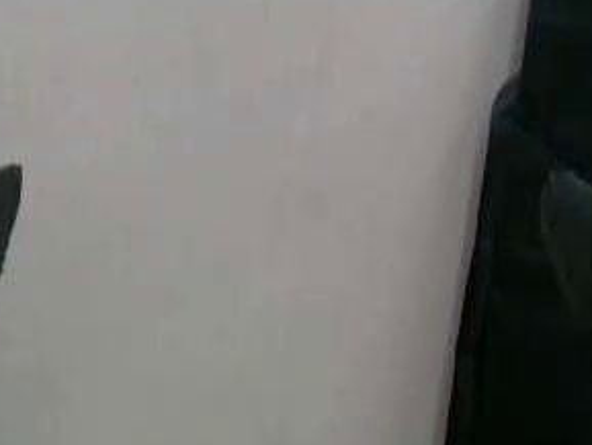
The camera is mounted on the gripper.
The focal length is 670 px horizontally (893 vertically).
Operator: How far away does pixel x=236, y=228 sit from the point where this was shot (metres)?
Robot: around 0.471 m
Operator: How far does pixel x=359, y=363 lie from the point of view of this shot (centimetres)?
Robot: around 50.2 cm
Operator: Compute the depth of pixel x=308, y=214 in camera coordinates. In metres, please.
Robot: around 0.469 m
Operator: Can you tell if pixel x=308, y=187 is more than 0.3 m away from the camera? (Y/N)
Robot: Y
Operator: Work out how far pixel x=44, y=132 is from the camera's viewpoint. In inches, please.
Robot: around 17.6 in
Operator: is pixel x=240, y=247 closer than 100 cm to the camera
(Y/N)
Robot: Y
